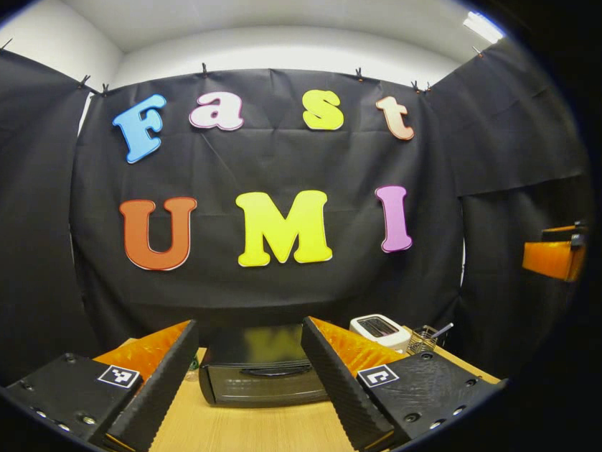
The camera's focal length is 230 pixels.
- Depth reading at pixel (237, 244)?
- Approximately 73.2cm.
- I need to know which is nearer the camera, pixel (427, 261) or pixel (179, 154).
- Pixel (179, 154).
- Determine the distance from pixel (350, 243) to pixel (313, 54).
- Approximately 106.9cm.
